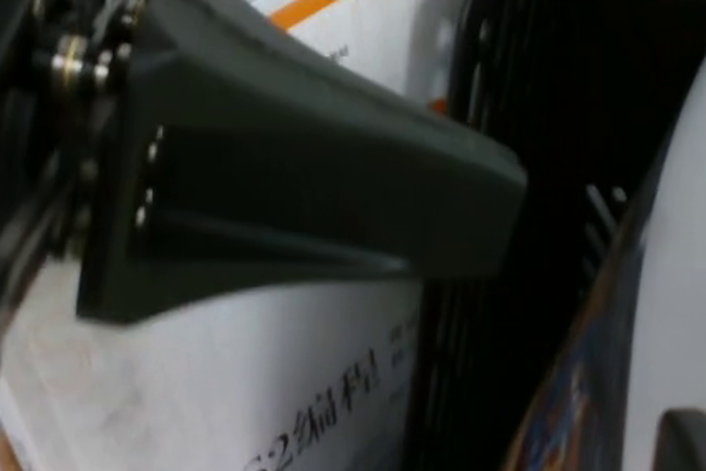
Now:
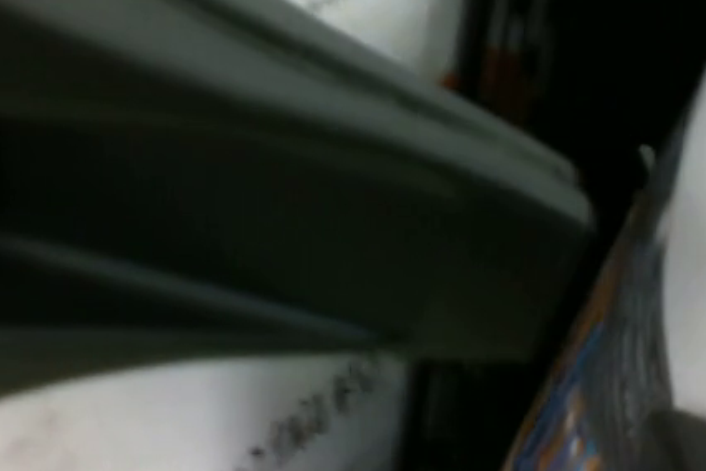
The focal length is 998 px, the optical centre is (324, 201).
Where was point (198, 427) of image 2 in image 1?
[238, 412]
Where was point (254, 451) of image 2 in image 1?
[281, 437]
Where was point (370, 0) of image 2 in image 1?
[354, 69]
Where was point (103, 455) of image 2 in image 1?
[170, 431]
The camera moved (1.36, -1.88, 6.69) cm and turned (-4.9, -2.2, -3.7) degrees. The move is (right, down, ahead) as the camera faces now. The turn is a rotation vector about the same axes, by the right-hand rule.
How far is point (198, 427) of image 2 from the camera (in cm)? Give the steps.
In image 1: (238, 412)
Lens distortion: small
Without the rotation = (238, 412) rotated by (4.9, 2.2, 3.7) degrees = (267, 319)
Parallax in y = 319 - 427 = -108 px
Pixels from centre = 319 - 201 = 118 px
Depth = (focal length * move down - pixels from centre * move ahead) / parallax = (998 * (-1.88) - 118 * 6.69) / (-108) = (-1876.24 - 789.42) / (-108) = -2665.66 / (-108) = 24.7 cm
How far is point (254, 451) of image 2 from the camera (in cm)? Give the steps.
In image 1: (281, 437)
Lens distortion: small
Without the rotation = (281, 437) rotated by (4.9, 2.2, 3.7) degrees = (308, 346)
Parallax in y = 346 - 451 = -105 px
Pixels from centre = 346 - 201 = 145 px
Depth = (focal length * move down - pixels from centre * move ahead) / parallax = (998 * (-1.88) - 145 * 6.69) / (-105) = (-1876.24 - 970.05) / (-105) = -2846.29 / (-105) = 27.1 cm
